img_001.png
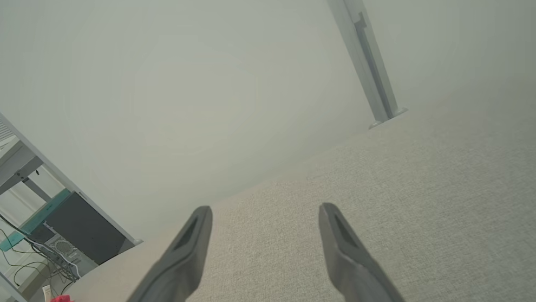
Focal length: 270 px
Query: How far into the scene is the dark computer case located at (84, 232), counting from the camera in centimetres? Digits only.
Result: 160.5
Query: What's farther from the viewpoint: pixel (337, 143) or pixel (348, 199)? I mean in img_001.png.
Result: pixel (337, 143)
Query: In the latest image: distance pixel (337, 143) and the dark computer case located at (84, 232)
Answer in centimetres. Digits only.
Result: 167.7
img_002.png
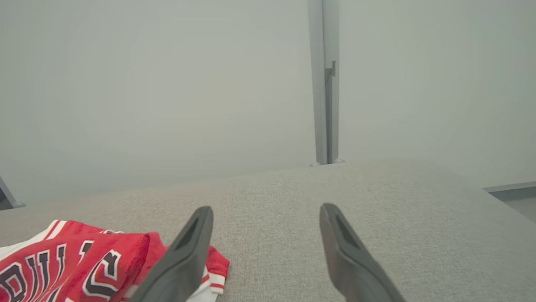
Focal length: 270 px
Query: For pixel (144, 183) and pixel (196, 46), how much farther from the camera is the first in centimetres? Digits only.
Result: 12.1
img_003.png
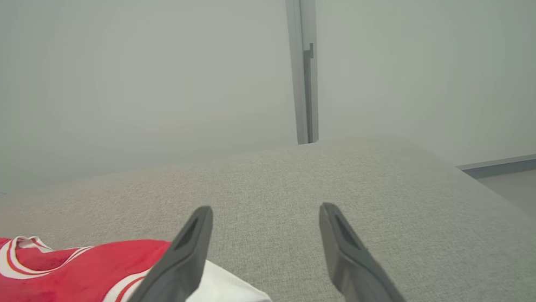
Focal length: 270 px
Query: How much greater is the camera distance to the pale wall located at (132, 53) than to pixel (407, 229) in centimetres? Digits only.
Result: 42.7
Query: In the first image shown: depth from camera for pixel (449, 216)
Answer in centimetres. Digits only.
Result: 23.7
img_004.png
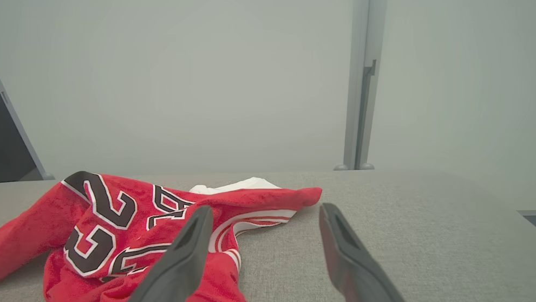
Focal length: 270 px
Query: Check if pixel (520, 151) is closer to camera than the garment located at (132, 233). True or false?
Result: false
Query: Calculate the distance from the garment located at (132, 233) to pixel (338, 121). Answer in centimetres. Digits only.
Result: 58.7
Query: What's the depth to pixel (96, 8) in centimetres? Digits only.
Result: 66.1
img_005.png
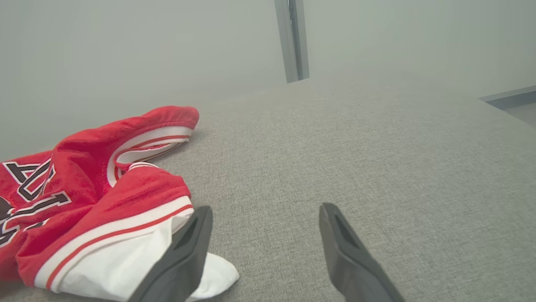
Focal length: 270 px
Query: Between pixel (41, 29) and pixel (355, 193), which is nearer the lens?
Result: pixel (355, 193)
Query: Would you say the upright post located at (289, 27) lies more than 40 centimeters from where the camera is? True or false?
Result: true
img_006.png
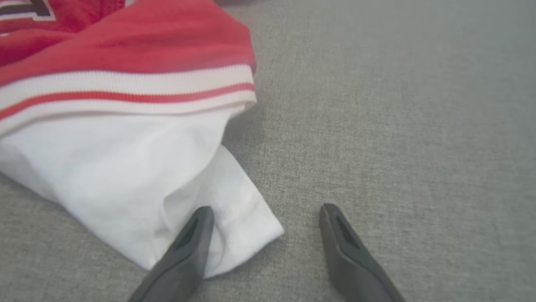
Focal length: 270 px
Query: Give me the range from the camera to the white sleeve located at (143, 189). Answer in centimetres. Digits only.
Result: 8.2
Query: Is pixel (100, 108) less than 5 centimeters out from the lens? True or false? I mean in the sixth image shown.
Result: false
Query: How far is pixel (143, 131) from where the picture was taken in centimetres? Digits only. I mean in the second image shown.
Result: 74.2
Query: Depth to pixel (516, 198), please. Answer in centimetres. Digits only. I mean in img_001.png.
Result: 22.1
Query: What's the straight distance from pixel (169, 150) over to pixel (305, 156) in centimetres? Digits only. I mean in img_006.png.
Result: 5.4
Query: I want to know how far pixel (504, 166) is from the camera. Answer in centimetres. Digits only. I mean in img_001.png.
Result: 25.6
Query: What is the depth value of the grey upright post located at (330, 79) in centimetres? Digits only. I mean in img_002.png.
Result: 71.5
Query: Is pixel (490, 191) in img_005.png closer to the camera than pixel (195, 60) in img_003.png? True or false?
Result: true
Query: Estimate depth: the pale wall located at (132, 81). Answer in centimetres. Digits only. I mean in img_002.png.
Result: 69.7
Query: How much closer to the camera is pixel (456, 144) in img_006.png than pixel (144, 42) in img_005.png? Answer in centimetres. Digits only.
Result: 56.4
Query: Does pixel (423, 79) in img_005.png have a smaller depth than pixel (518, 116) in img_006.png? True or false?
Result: false
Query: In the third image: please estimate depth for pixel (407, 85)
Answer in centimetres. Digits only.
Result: 78.0
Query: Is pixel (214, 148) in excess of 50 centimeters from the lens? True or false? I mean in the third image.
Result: true
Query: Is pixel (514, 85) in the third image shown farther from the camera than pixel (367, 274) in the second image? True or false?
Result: true
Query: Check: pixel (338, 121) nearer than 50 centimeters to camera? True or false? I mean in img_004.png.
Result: false
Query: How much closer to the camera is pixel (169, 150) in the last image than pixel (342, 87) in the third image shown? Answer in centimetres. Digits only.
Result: 67.9
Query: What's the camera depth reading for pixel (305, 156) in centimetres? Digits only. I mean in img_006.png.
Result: 11.2
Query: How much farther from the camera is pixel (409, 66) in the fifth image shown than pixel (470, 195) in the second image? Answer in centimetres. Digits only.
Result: 47.0
